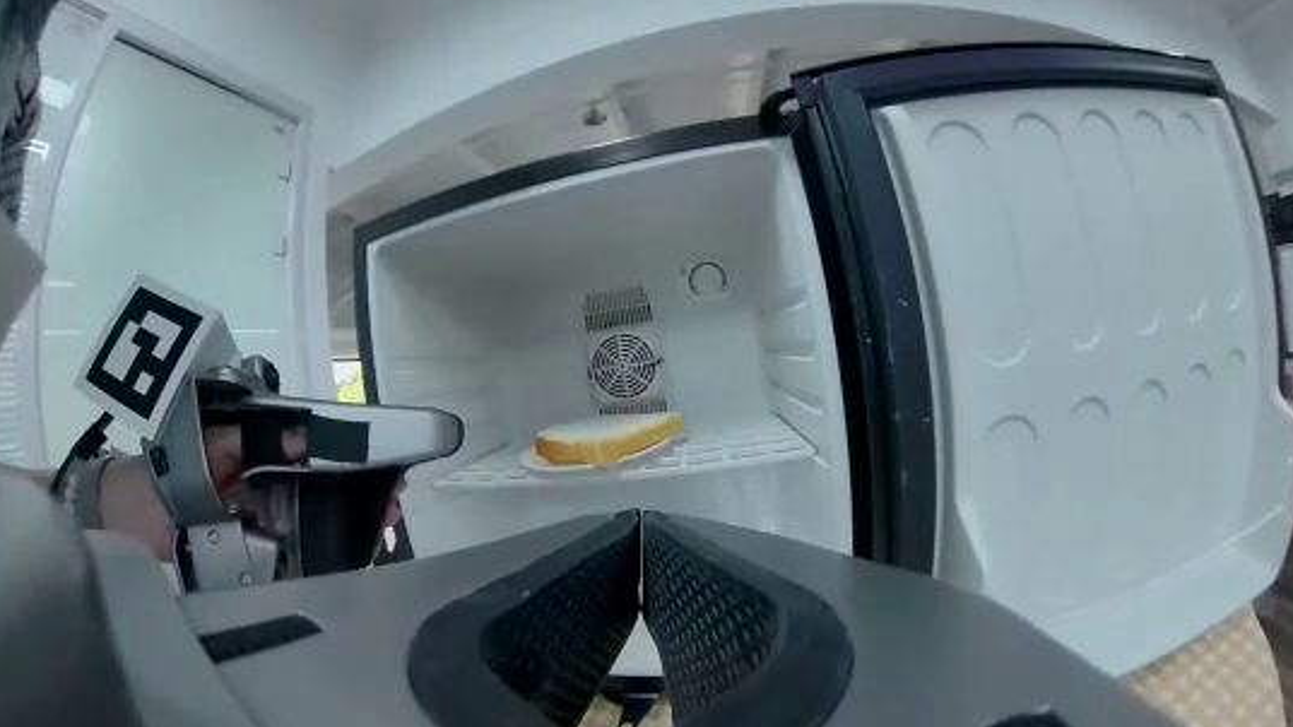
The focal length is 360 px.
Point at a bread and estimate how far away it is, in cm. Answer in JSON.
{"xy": [588, 444], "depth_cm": 29.5}
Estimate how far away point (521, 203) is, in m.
0.27
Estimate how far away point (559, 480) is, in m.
0.30
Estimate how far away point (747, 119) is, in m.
0.24
